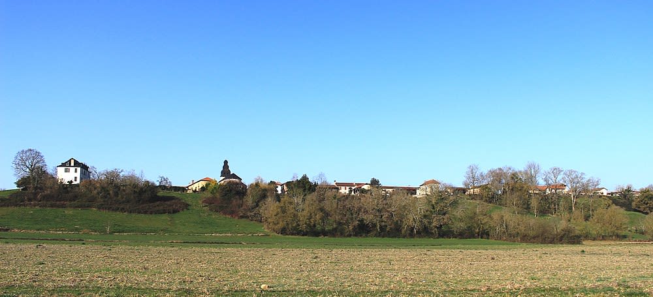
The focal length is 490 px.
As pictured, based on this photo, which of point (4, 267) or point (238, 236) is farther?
point (238, 236)

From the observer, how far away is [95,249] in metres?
41.2

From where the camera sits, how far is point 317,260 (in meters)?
35.5

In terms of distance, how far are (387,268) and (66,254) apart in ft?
76.2

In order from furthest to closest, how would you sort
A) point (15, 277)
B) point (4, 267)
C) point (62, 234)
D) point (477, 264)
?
1. point (62, 234)
2. point (477, 264)
3. point (4, 267)
4. point (15, 277)

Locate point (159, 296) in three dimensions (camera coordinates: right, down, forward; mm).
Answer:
(-5759, 5094, 17078)

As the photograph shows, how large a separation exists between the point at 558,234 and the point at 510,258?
4305cm

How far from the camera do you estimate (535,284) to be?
70.6 ft

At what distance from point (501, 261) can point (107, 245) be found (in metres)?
36.6

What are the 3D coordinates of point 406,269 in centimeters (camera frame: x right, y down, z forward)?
(470, 714, 2908)

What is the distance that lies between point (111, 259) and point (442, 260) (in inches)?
919

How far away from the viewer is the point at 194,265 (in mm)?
29844

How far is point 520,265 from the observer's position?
32.6 metres

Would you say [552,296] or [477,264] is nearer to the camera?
[552,296]

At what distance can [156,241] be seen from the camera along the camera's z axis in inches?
2333

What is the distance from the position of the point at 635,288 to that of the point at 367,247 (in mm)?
37780

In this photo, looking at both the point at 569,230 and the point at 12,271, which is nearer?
the point at 12,271

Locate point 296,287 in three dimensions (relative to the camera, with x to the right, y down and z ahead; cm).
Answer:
(-122, 573, 2038)

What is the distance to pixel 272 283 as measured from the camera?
853 inches

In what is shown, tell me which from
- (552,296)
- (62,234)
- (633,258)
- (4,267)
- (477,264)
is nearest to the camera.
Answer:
(552,296)

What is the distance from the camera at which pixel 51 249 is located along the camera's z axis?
41.2 m

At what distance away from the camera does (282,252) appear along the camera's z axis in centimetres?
4369

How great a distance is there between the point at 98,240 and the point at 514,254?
4464 cm
